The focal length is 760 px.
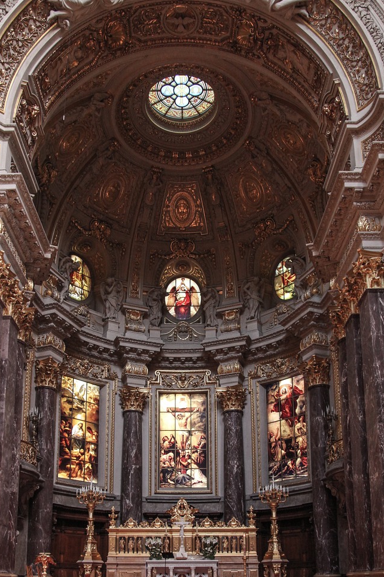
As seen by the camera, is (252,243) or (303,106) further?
(252,243)

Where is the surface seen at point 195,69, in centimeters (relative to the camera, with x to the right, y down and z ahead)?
(14, -782, 2725)

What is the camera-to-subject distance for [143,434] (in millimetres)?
29926

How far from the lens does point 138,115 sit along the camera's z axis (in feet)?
95.4

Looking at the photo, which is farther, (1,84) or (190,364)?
(190,364)

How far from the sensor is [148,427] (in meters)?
30.1

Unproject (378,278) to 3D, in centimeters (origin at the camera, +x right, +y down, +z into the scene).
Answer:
(442, -24, 1812)

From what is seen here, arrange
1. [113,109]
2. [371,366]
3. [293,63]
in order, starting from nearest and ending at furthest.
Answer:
[371,366]
[293,63]
[113,109]

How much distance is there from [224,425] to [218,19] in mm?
14941

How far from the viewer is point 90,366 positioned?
95.9 feet

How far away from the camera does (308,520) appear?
2611 cm

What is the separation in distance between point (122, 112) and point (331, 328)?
1109 cm

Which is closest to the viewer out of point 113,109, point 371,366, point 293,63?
point 371,366

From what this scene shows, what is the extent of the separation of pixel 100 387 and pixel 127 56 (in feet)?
41.0

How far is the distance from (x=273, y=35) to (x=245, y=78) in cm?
391

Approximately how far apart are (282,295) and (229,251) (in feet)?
9.56

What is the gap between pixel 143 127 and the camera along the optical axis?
2958cm

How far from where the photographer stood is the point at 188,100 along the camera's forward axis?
29.9 metres

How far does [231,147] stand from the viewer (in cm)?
2986

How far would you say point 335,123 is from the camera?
21.8 m

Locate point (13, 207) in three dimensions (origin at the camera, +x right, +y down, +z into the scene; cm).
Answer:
(-457, -208, 1945)

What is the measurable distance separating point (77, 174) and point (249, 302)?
848 cm

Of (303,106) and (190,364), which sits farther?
(190,364)
